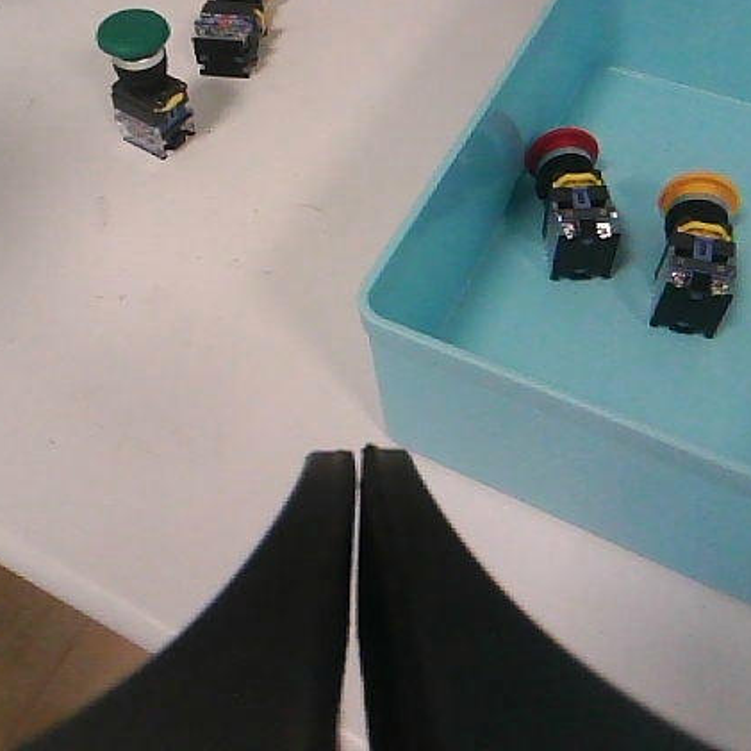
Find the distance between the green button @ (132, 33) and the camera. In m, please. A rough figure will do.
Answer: ~0.47 m.
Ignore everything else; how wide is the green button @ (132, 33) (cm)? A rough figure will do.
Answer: ~4 cm.
